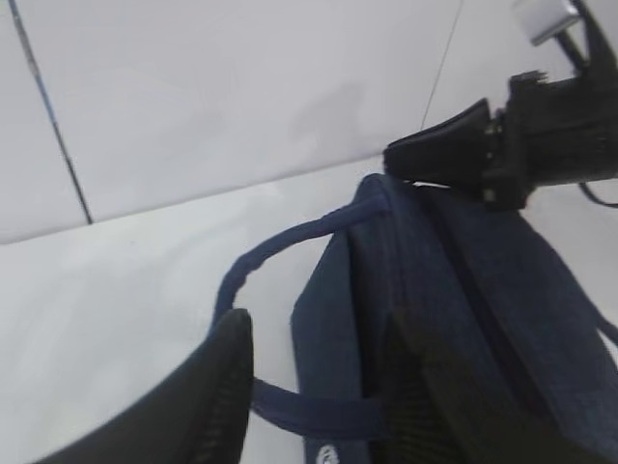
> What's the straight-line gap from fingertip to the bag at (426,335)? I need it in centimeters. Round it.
3
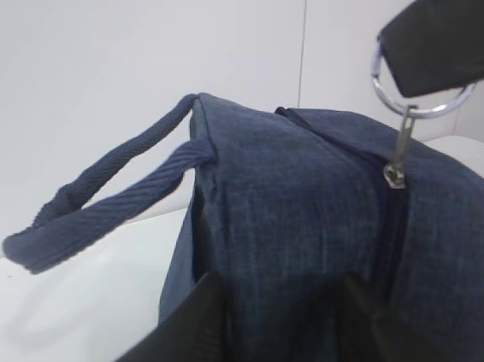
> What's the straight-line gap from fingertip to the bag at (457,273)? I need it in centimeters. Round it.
5
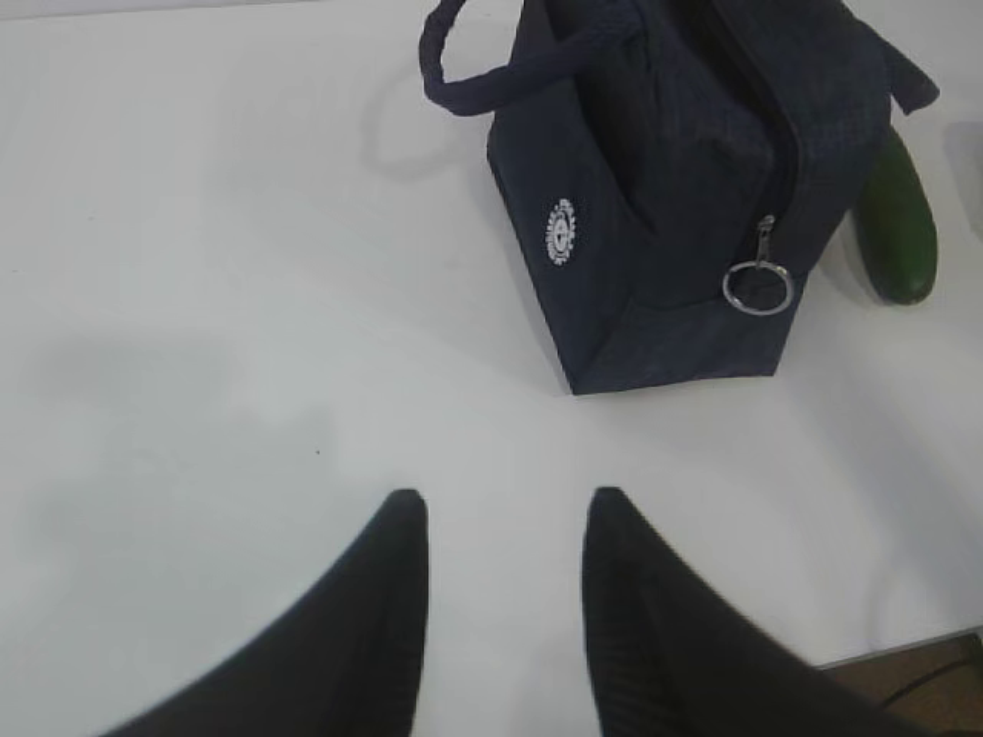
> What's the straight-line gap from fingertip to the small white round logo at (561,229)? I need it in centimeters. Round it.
28
